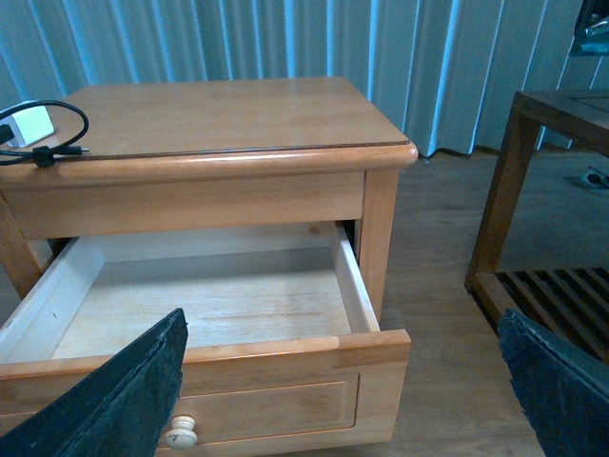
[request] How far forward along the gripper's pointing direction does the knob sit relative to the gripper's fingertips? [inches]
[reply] 3.8
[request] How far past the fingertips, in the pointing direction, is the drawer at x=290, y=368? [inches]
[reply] 4.9
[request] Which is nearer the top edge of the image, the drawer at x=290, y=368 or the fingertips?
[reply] the fingertips
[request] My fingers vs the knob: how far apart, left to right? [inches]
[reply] left 4.1
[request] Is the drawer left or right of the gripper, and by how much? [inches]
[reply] left 0.8
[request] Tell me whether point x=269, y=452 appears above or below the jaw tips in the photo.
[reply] below
